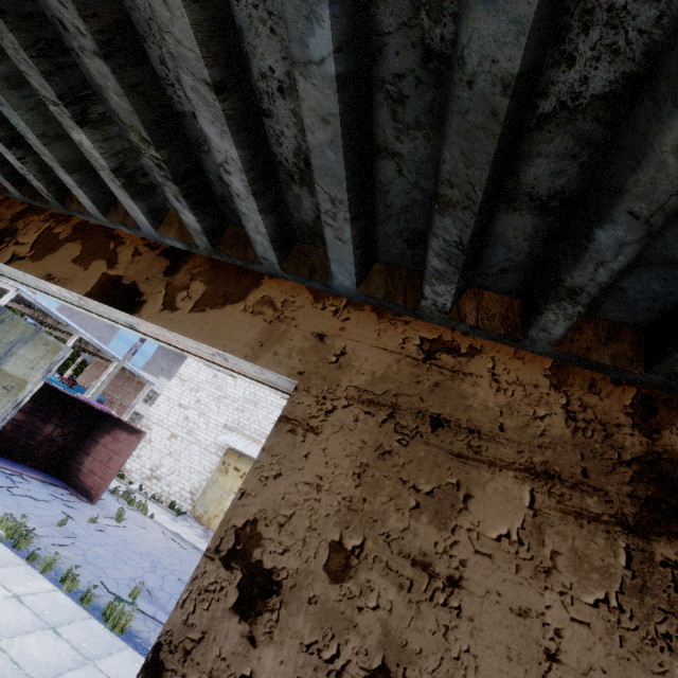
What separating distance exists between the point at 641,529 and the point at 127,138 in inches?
124

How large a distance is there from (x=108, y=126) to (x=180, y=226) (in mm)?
648

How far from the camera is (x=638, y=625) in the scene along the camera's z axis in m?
1.18

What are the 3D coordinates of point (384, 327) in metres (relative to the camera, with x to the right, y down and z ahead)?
(0.26, -0.06, 1.93)

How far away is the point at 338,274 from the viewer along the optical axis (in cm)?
191

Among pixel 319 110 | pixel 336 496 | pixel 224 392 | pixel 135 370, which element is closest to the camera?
pixel 319 110

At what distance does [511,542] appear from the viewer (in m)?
1.35

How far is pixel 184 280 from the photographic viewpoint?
2295mm

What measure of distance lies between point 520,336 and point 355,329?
33.6 inches

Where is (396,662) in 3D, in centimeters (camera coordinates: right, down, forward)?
(20, 115, 120)

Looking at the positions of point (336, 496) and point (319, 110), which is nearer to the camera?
point (319, 110)

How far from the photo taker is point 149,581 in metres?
9.41

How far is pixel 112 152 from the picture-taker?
1986 mm

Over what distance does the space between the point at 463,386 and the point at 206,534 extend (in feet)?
65.5

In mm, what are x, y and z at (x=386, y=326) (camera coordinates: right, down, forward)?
(268, -69, 1931)

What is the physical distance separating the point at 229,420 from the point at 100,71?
72.6ft

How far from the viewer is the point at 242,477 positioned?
61.0ft

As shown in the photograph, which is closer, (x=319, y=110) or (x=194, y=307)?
(x=319, y=110)

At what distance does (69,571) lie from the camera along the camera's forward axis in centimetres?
725

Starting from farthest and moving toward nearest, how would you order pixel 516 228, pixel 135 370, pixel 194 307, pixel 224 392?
pixel 135 370, pixel 224 392, pixel 194 307, pixel 516 228

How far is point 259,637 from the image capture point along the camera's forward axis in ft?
4.20

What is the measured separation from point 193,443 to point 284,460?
22.3 m

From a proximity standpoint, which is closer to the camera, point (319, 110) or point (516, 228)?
point (319, 110)
